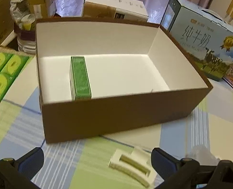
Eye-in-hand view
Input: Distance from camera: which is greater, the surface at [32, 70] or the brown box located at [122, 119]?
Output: The surface at [32, 70].
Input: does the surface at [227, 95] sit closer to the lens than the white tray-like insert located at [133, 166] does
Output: No.
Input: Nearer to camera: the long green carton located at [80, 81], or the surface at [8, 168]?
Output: The surface at [8, 168].
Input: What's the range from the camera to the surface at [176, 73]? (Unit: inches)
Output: About 18.0 in.
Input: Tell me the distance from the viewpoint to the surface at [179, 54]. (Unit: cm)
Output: About 43.7 cm.
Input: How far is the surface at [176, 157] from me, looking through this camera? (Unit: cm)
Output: About 35.1 cm.
